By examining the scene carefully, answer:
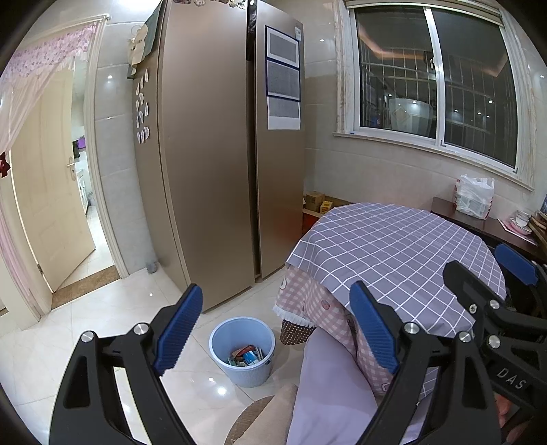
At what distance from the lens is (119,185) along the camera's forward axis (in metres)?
1.139

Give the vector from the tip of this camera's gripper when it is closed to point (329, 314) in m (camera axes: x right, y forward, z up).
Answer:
(0.109, 0.256, -0.138)

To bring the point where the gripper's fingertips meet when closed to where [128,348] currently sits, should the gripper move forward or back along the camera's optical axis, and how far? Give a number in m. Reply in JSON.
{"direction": "back", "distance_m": 0.076}

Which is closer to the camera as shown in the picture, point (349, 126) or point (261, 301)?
point (261, 301)

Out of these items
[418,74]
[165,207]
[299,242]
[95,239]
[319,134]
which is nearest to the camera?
[299,242]

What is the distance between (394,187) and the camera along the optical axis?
130.3cm

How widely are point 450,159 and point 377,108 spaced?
0.693 m

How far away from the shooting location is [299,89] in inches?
42.57

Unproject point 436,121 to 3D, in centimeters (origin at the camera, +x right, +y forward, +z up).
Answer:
(113.9, 101.3, 75.3)

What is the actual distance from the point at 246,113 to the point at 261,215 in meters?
0.554

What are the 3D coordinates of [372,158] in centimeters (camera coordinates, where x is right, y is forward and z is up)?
(70.6, 134.7, 50.4)

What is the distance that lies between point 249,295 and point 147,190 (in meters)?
0.887

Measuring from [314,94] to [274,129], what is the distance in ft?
2.619

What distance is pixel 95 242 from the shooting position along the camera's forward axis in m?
1.748

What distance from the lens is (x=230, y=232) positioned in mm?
1054

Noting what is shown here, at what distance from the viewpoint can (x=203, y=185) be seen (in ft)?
2.820

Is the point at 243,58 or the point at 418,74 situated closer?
the point at 243,58

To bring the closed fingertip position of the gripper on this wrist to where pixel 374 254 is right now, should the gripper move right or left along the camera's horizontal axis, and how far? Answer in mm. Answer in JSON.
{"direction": "right", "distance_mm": 207}

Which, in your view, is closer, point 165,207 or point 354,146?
point 165,207

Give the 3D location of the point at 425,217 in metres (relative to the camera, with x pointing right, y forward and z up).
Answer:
(0.516, 0.587, 0.037)

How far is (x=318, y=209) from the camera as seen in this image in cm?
161.4

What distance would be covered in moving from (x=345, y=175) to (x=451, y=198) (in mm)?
836

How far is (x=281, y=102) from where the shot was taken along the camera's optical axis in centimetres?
101.1

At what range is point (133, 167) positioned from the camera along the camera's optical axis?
1.173 meters

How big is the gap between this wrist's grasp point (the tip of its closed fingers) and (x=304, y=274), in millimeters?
400

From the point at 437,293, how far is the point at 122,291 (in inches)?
66.24

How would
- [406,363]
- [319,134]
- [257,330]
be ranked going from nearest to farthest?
[406,363], [257,330], [319,134]
